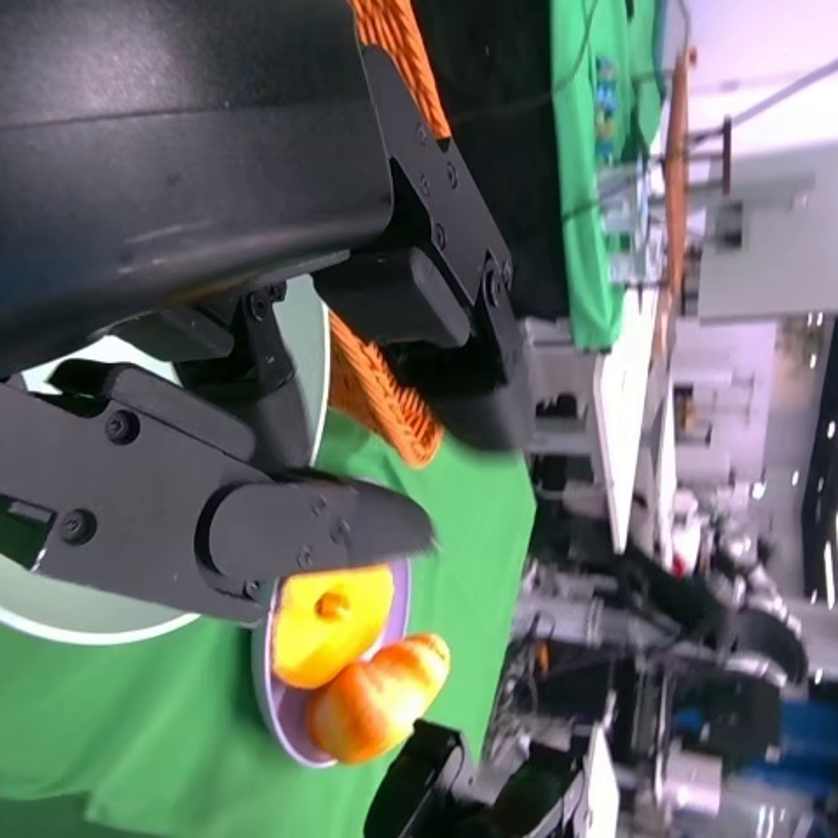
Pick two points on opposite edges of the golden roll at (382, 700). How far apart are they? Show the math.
Actual span ≈ 10.1 cm
Opposite edges: (310, 737), (449, 668)
Span in the image = sqrt((449 - 310)^2 + (737 - 668)^2) = 155 px
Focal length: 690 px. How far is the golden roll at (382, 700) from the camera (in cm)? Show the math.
Distance = focal length * actual span / span in the image = 690 * 10.1 / 155 = 45.0 cm
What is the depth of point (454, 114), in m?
0.924
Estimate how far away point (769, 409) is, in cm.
505.0
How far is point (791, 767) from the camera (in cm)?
520.3
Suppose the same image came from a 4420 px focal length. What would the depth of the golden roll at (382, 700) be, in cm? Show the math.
Distance = focal length * actual span / span in the image = 4420 * 10.1 / 155 = 288.0 cm
